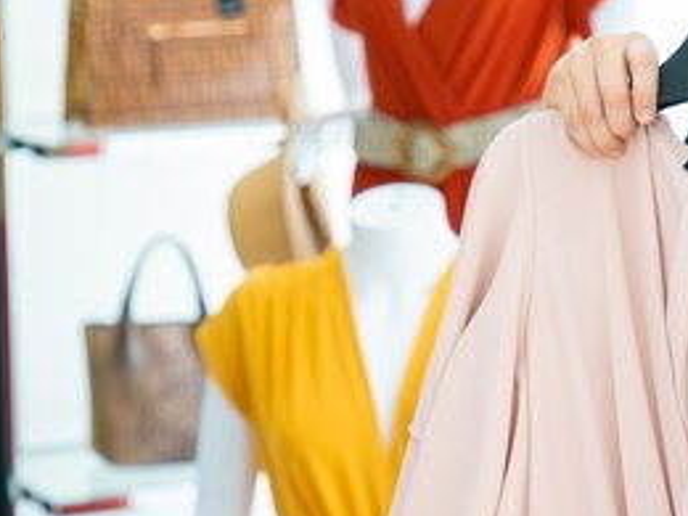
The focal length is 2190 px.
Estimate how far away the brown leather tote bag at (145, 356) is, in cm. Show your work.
Edges: (155, 236), (142, 466)
Real size ≈ 36.9 cm
Apparent size = √((155 − 142)² + (466 − 236)²) = 230 px
Distance from the camera = focal length × real size ÷ apparent size = 2190 × 36.9 ÷ 230 = 351.4 cm
